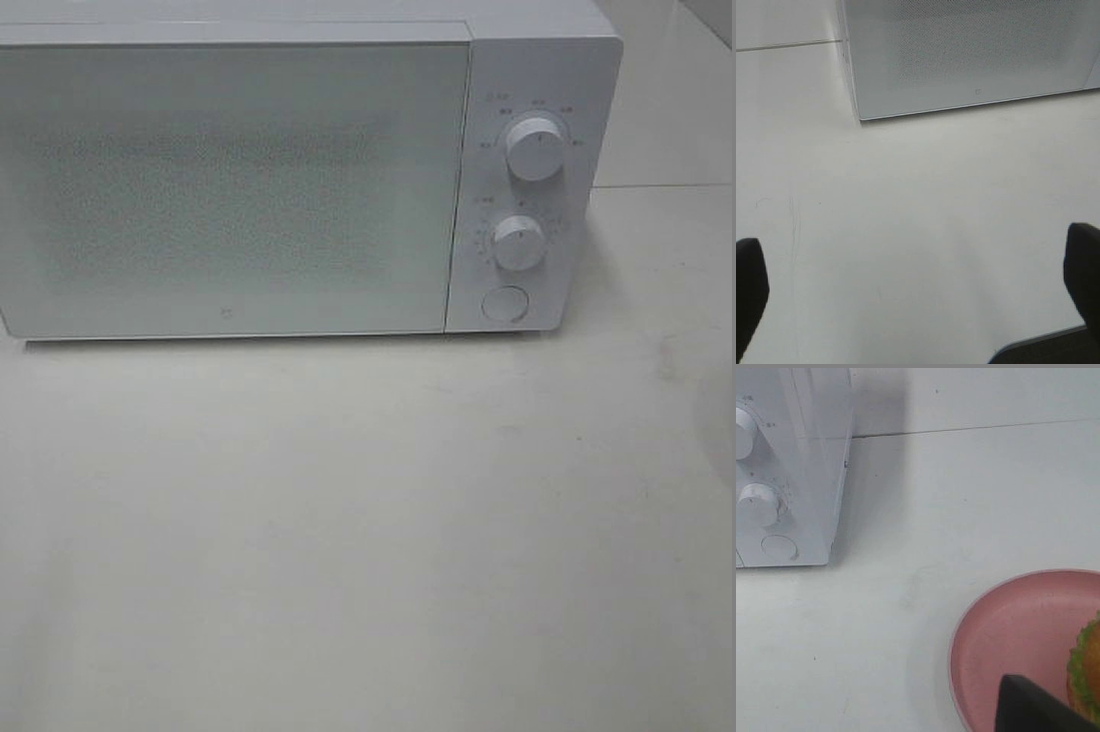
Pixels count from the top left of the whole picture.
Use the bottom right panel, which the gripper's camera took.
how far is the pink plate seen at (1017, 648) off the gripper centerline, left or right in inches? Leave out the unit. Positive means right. +5.8
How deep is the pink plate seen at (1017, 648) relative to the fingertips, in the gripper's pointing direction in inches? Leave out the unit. 10.4
